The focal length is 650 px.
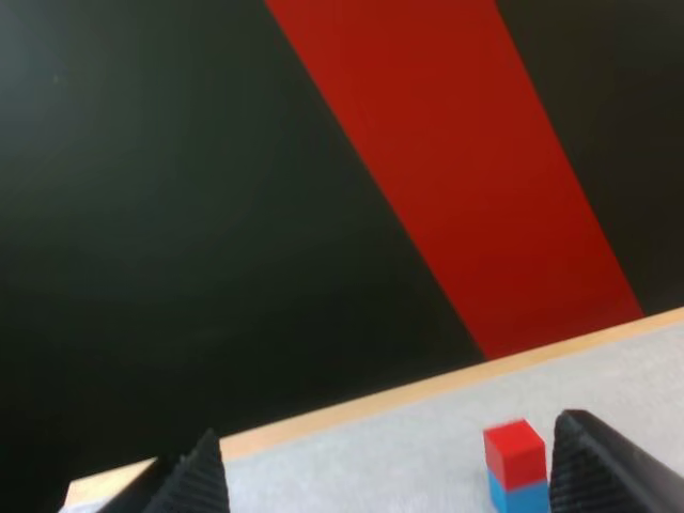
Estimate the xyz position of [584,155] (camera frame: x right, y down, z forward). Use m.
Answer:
(0.377, -0.187, 1.084)

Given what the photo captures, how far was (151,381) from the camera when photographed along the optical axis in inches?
42.30

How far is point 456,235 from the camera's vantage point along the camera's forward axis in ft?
3.578

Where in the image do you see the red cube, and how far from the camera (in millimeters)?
[516, 449], 547 millimeters

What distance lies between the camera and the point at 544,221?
111.5 centimetres

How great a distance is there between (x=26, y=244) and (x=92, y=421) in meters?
0.318

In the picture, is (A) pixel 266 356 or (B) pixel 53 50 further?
(A) pixel 266 356

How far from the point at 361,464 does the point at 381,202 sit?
47.4cm

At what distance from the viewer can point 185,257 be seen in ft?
3.305

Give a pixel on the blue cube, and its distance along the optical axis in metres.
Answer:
[516, 496], 0.563 metres

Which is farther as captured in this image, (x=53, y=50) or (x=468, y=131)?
(x=468, y=131)

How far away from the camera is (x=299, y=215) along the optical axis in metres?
1.019

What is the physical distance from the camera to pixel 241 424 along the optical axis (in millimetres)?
1137

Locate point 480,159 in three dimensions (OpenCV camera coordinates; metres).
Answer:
(0.200, -0.174, 1.048)

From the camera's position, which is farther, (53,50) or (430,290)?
(430,290)

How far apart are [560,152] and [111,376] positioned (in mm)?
816

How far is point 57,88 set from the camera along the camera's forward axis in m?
0.886

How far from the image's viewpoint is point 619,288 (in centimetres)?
119.6

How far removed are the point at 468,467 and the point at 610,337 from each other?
0.293 metres
